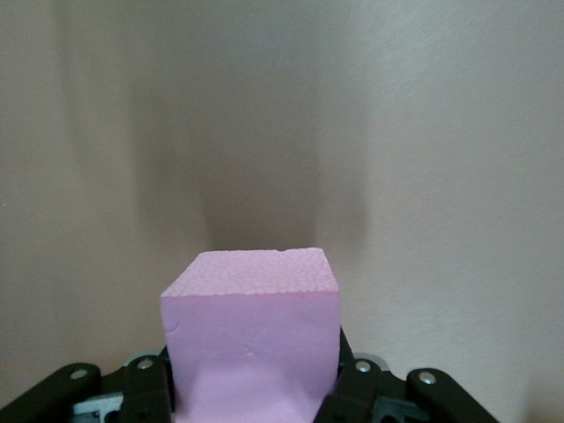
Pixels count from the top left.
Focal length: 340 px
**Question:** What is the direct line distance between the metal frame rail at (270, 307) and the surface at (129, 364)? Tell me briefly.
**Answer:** No metal frame rail in view, so I can't say.

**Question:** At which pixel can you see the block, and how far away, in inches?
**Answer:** (252, 338), 4.4in

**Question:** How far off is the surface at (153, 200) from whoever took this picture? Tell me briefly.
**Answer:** Seen from the camera, the surface at (153, 200) lies at a depth of 8.9in.

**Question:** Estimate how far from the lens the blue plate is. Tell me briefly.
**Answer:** I can't spot any blue plate.

